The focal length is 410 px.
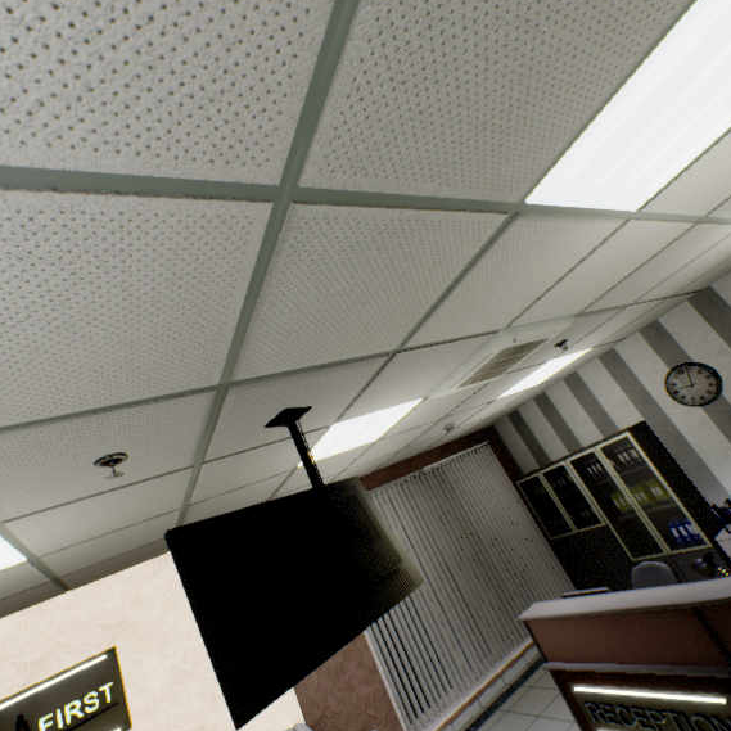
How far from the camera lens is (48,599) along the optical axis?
399 centimetres

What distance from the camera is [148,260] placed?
103 centimetres

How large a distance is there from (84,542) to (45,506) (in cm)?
108

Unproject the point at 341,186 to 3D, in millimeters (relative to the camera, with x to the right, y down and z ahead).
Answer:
(-69, -485, 1128)

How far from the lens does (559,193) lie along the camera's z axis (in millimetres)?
1690

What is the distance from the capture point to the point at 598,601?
349 centimetres

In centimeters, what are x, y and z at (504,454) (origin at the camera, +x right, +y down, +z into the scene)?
(264, 171, 797)

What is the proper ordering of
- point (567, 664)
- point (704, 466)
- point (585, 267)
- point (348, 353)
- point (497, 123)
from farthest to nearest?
point (704, 466) > point (567, 664) > point (585, 267) > point (348, 353) > point (497, 123)

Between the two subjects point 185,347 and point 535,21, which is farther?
point 185,347

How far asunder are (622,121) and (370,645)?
5.75m

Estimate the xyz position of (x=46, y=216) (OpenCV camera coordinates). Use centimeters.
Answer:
(-66, -31, 82)

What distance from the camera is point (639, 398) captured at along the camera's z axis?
6.05 m

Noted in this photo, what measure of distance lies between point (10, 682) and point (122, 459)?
3.68 metres

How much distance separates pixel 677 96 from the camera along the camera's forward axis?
1494 mm

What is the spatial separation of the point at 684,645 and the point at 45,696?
5379 mm

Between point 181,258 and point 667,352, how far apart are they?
645 cm

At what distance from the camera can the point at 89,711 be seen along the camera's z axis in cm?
368

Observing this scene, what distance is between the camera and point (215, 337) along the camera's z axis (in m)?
1.45

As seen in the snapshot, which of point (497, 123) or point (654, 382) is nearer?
point (497, 123)

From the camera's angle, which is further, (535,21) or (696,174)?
(696,174)

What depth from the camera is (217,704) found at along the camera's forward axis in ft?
13.7

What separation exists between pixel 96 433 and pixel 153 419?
218mm

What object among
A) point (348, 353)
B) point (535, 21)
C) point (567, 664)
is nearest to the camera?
point (535, 21)
